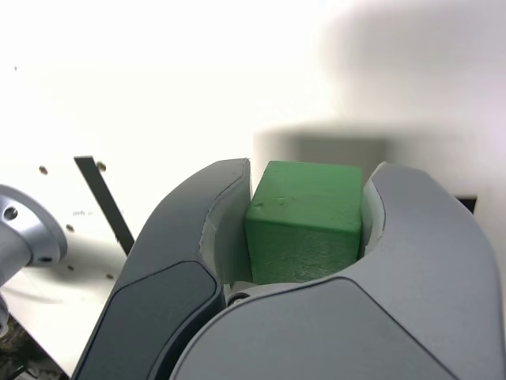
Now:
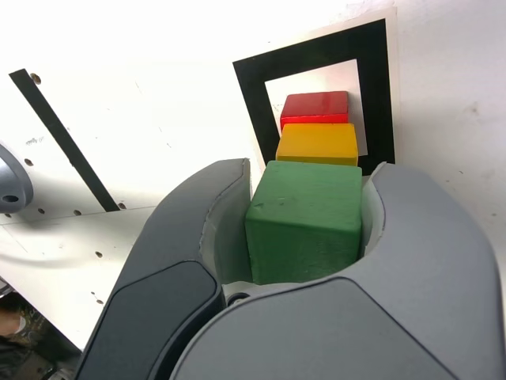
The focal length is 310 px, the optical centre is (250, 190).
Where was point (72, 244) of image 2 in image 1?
[95, 298]
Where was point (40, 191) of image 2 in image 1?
[75, 253]
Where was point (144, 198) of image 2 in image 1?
hidden
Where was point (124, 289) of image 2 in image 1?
on the gripper
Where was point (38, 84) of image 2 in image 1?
[102, 171]
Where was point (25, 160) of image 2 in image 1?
[67, 226]
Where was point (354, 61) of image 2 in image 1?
hidden
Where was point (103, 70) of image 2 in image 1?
[175, 175]
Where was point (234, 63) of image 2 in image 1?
hidden
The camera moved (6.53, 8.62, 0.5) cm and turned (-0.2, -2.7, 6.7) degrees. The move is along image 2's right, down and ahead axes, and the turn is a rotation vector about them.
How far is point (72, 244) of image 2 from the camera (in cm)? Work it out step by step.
Match in image 1: (95, 298)
Lens distortion: small
With the camera's turn undone = (95, 298) rotated by (0.2, 2.7, -6.7) degrees = (126, 311)
Disparity in y = 311 - 244 = 67 px
Pixels from centre = 311 - 190 = 121 px
Depth = (focal length * move down - pixels from centre * move ahead) / disparity = (310 * 8.62 - 121 * 0.5) / 67 = (2672.2 - 60.5) / 67 = 2611.7 / 67 = 39.0 cm
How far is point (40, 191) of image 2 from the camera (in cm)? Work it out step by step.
Match in image 1: (75, 253)
Lens distortion: small
With the camera's turn undone = (75, 253) rotated by (0.2, 2.7, -6.7) degrees = (102, 269)
Disparity in y = 269 - 191 = 78 px
Pixels from centre = 269 - 190 = 79 px
Depth = (focal length * move down - pixels from centre * move ahead) / disparity = (310 * 8.62 - 79 * 0.5) / 78 = (2672.2 - 39.5) / 78 = 2632.7 / 78 = 33.8 cm
